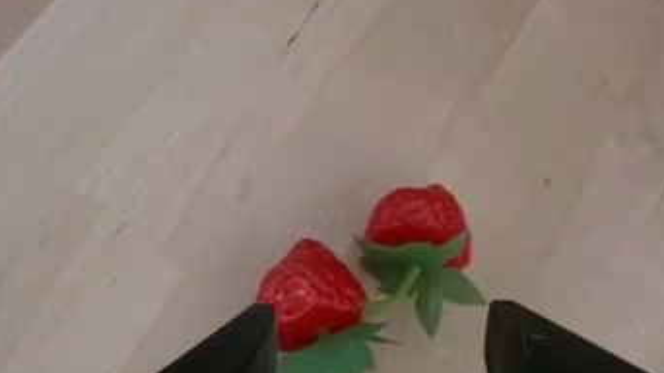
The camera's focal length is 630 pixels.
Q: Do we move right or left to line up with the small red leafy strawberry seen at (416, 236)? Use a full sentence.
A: To reach the small red leafy strawberry seen at (416, 236), the hand has to go right.
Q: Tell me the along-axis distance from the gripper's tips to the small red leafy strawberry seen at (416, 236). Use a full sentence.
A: Measured along the approach axis, the fingertips are short of the small red leafy strawberry seen at (416, 236) by 7.1 cm.
